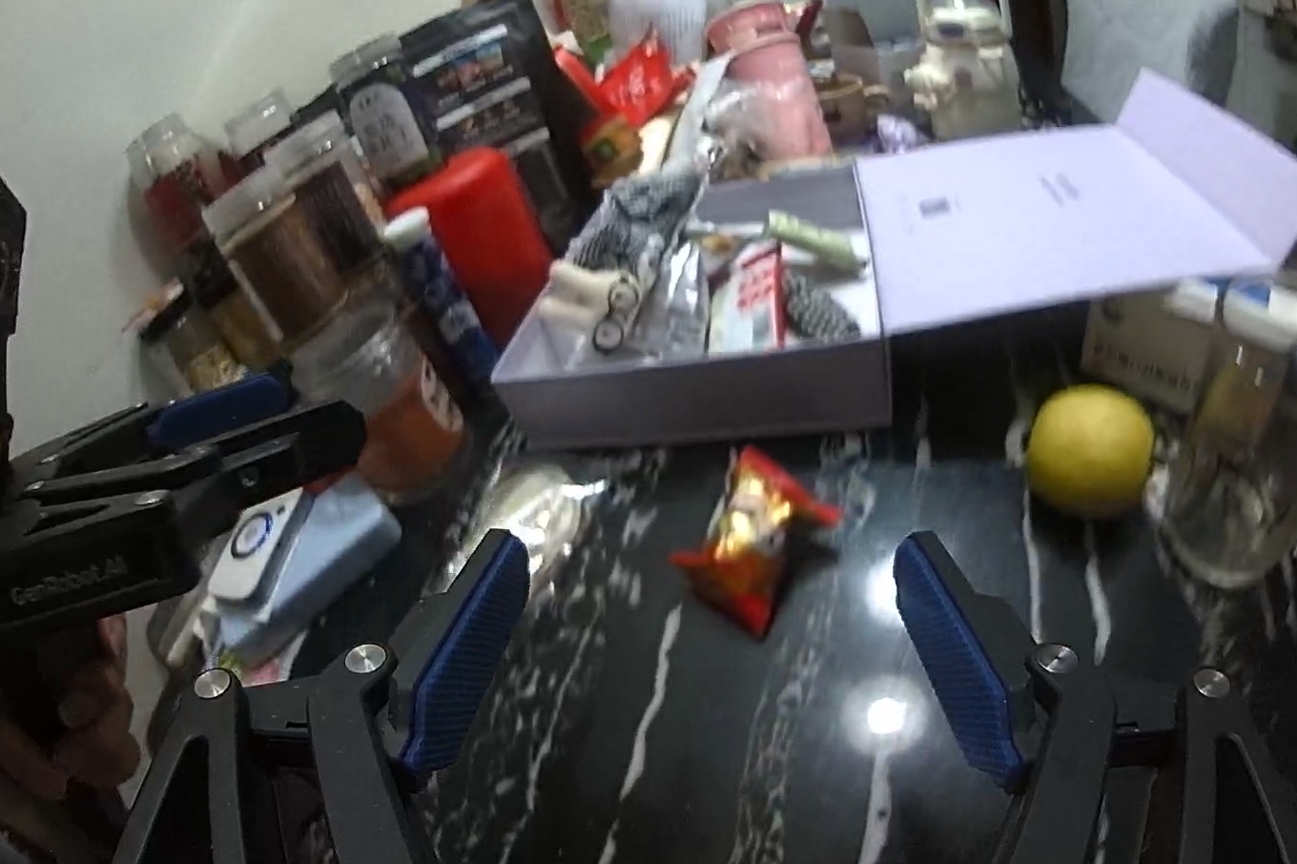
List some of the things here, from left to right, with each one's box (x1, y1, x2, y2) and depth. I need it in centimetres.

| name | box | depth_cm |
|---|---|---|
| glass spice jar | [204, 166, 347, 343] | 25.9 |
| glass spice jar | [225, 90, 292, 176] | 30.0 |
| glass spice jar | [267, 113, 385, 284] | 28.7 |
| glass spice jar | [293, 304, 466, 504] | 29.6 |
| glass spice jar | [330, 35, 442, 193] | 32.1 |
| red plastic container | [386, 148, 553, 348] | 38.4 |
| clear plastic packet | [425, 456, 608, 602] | 29.8 |
| clear plastic packet | [633, 241, 710, 360] | 38.5 |
| red gold candy wrapper | [670, 447, 842, 638] | 22.8 |
| yellow lemon | [1027, 384, 1155, 519] | 19.8 |

